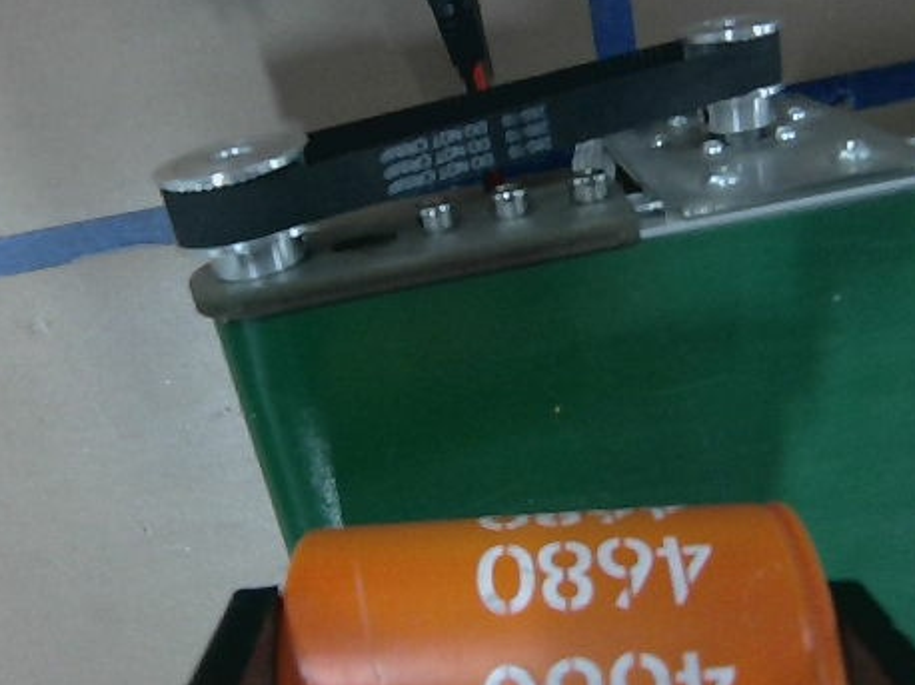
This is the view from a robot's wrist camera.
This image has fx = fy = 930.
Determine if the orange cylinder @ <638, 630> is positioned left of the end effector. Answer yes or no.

no

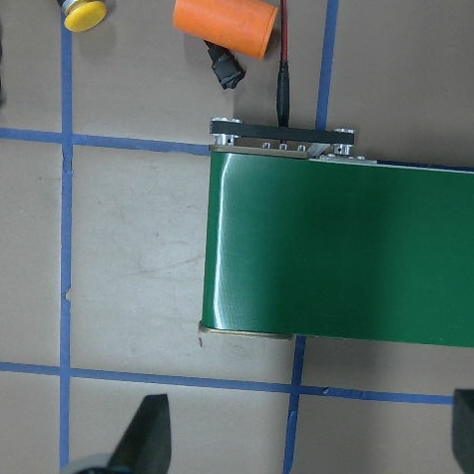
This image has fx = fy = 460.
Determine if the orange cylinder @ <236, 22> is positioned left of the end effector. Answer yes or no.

yes

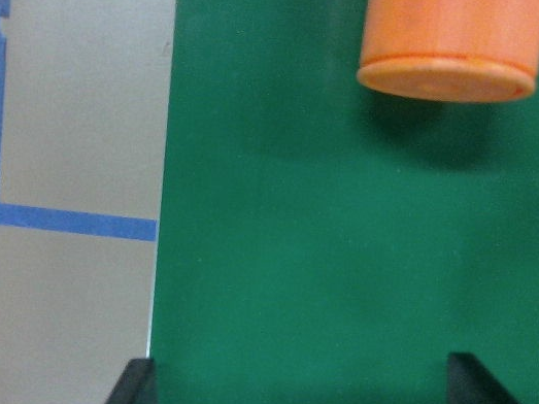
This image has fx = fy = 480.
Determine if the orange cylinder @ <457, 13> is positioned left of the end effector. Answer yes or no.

no

